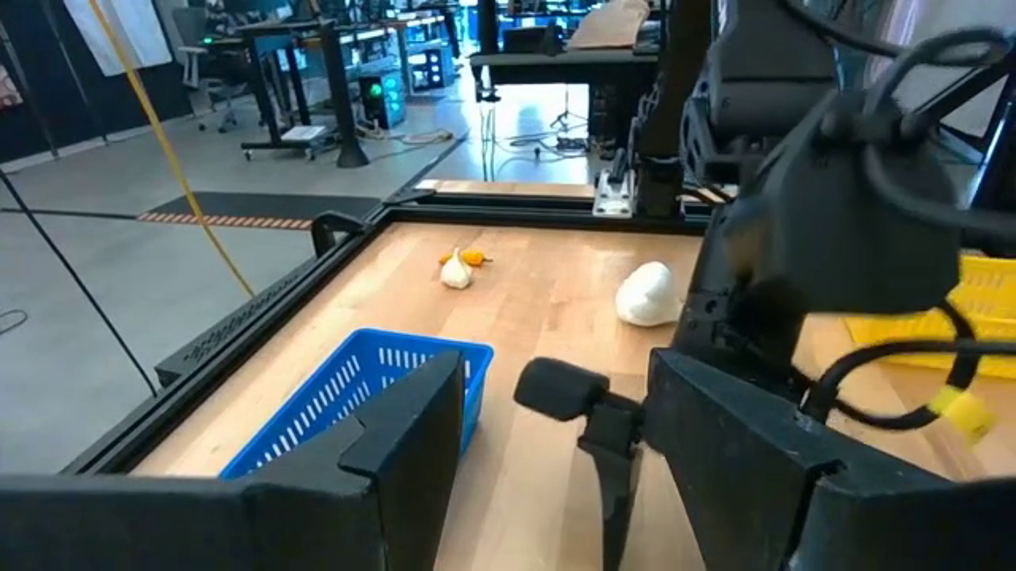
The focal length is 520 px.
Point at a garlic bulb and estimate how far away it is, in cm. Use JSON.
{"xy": [646, 302], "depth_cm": 45.4}
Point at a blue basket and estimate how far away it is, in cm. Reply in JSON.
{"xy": [375, 356], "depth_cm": 39.4}
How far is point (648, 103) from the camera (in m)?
0.579
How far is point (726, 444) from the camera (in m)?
0.076
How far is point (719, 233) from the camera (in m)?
0.248
